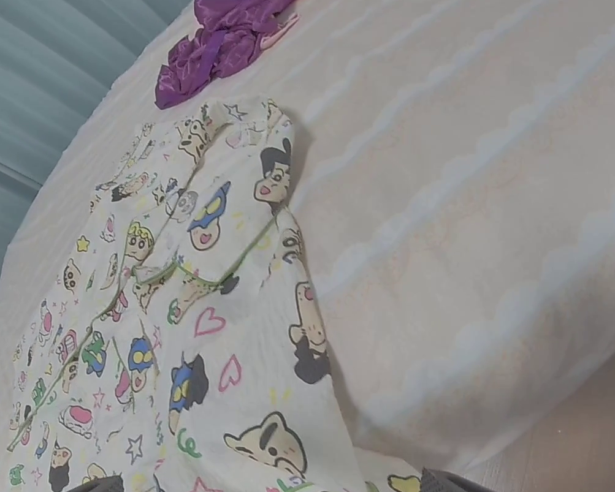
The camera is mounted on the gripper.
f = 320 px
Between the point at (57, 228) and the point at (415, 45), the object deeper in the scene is the point at (57, 228).
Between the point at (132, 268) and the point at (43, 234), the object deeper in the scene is the point at (43, 234).
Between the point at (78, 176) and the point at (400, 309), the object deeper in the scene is the point at (78, 176).
